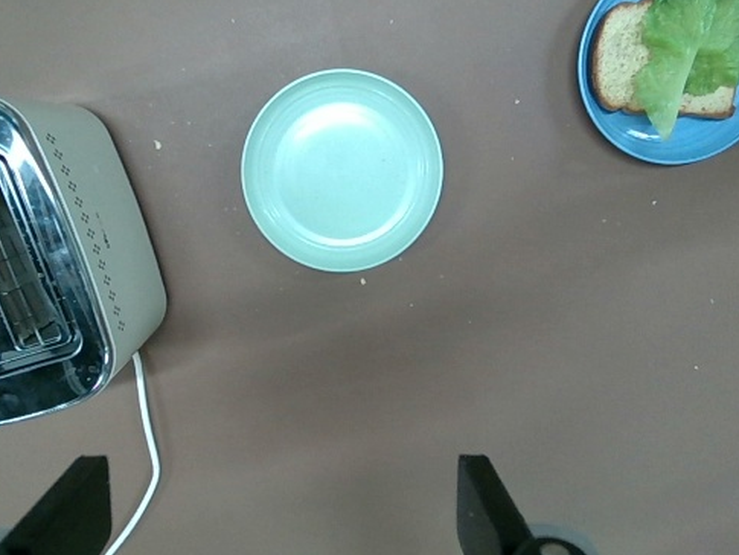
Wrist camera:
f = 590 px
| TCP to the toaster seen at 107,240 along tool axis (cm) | 34 |
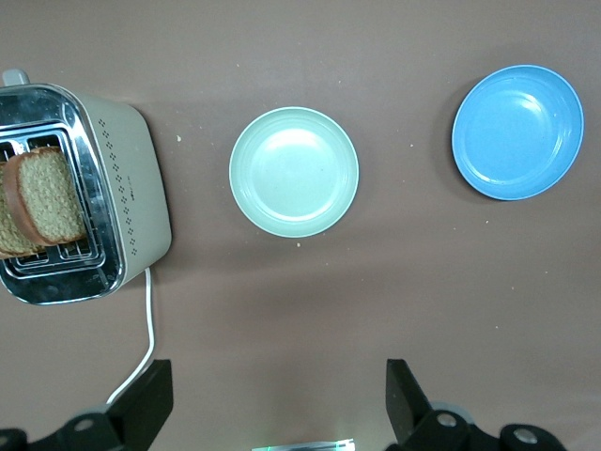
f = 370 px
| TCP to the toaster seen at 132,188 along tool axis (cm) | 31 |
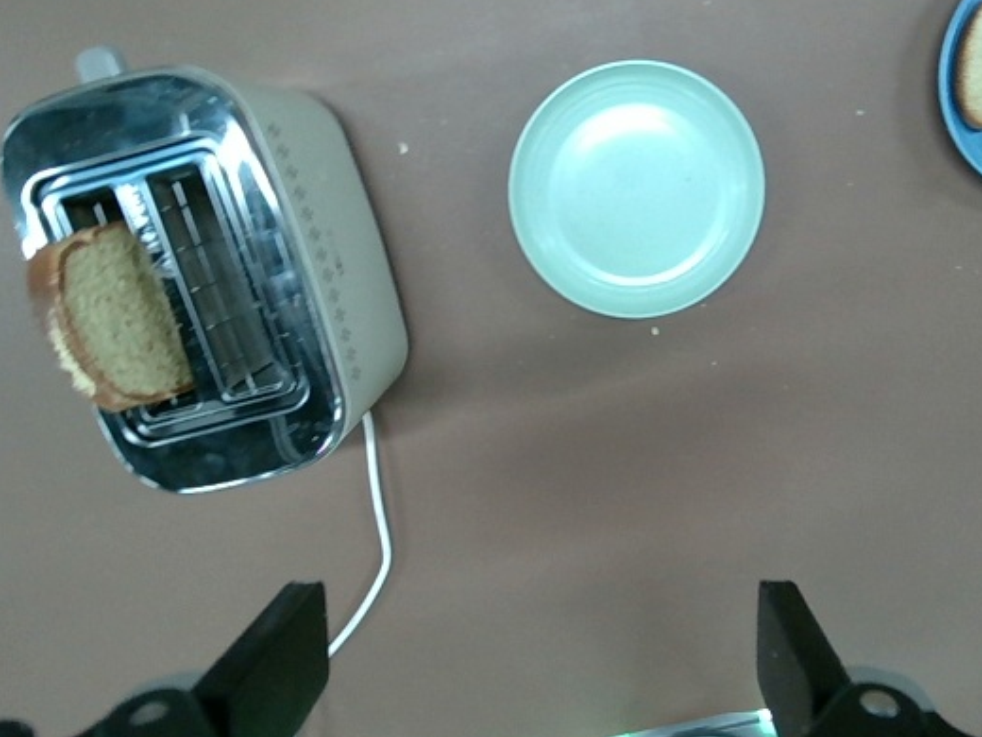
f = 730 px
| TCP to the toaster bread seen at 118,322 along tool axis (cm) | 25 |
